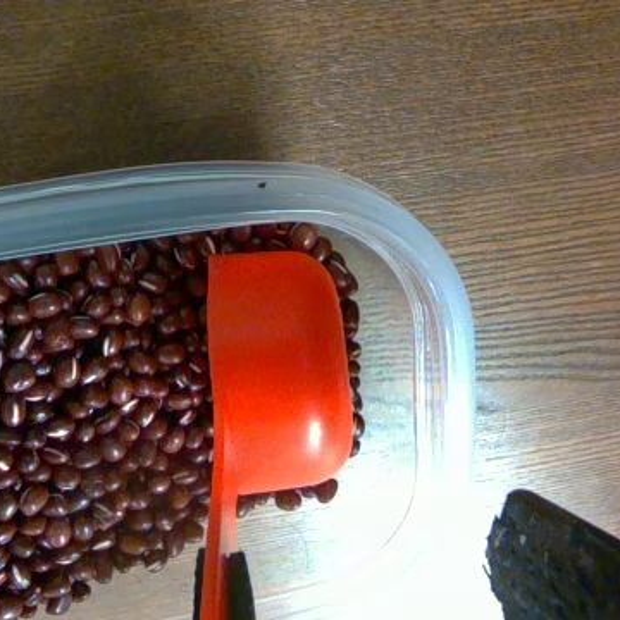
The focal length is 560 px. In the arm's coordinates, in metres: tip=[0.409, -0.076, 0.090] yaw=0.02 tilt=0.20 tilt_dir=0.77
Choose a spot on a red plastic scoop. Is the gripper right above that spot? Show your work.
Red plastic scoop: pixel (274, 316)
Where the gripper would land: (205, 389)
Offset right in the picture: about 0.014 m
Offset up in the picture: about 0.024 m
Picture right, in the arm's axes = (cos(yaw), sin(yaw)) = (cos(0.02), sin(0.02)) = (1.000, 0.020)
Picture up, in the arm's axes = (-sin(yaw), cos(yaw)) = (-0.020, 1.000)
Move = offset right * picture right + offset up * picture up = 0.014 * (1.000, 0.020) + 0.024 * (-0.020, 1.000) = (0.014, 0.024) m
Target = tip + move = (0.409, -0.076) + (0.014, 0.024) = (0.423, -0.052) m
Distance to move = sqrt(0.014^2 + 0.024^2) = 0.028 m
Lined up (within 0.02 m)? 0.028 >= 0.02, so no
